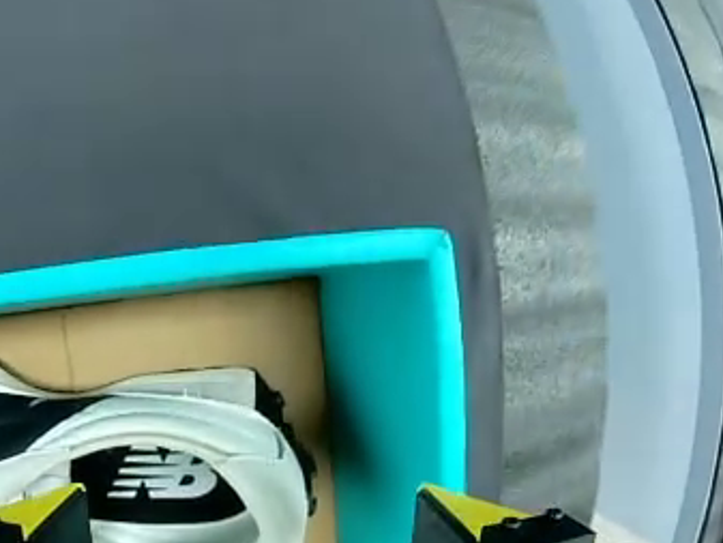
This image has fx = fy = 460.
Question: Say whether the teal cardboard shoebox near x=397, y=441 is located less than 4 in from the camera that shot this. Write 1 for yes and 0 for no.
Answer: 0

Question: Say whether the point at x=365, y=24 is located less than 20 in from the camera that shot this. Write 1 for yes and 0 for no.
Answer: 1

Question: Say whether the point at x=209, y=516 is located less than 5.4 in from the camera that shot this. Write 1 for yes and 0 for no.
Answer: 0

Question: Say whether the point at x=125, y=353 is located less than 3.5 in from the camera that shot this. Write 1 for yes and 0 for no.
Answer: 0

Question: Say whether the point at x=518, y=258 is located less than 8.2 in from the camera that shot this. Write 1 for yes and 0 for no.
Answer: 0

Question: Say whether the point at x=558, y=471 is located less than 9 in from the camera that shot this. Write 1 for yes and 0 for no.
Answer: 0

